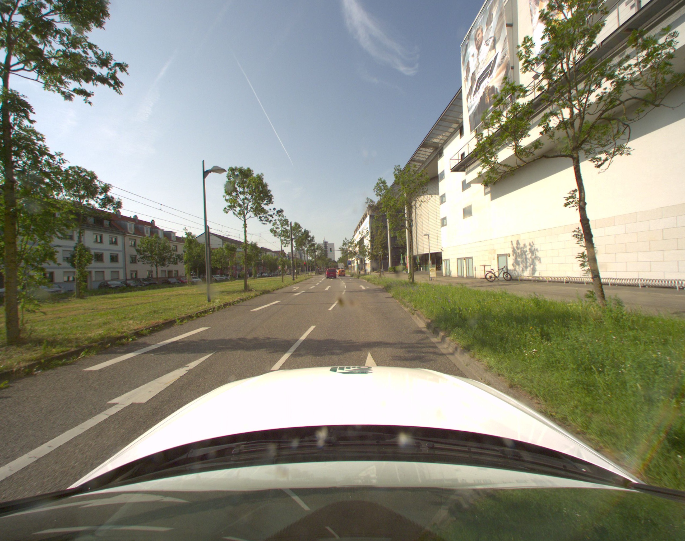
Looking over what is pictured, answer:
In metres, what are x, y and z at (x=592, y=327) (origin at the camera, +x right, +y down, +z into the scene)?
(4.37, 1.02, 4.57)

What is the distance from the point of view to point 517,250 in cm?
1988

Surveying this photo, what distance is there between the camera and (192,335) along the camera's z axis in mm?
6172

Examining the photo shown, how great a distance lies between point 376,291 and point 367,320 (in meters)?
9.26

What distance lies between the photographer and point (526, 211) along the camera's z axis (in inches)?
741

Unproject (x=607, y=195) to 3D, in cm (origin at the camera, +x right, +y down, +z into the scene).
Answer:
(1349, -377, 1329)

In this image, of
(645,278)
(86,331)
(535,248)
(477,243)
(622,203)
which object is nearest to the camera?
(86,331)

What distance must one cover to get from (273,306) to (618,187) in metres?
17.6

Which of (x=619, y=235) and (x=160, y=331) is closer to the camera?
(x=160, y=331)

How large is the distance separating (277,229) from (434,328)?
2842 centimetres

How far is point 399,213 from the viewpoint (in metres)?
16.6

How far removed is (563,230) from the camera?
626 inches

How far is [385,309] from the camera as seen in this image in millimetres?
9121

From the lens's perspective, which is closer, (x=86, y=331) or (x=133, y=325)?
(x=86, y=331)

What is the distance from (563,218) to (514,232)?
4305mm

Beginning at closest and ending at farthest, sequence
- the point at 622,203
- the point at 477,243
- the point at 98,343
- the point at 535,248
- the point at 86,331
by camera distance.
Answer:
the point at 98,343 < the point at 86,331 < the point at 622,203 < the point at 535,248 < the point at 477,243

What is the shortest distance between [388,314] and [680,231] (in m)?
12.9

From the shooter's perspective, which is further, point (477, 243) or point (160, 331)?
point (477, 243)

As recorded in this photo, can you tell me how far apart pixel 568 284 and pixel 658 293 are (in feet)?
14.0

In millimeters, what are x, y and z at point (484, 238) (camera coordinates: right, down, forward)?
(12922, -2792, 24211)

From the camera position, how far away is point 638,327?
167 inches

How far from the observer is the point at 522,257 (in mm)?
19366

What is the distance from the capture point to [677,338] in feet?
12.1
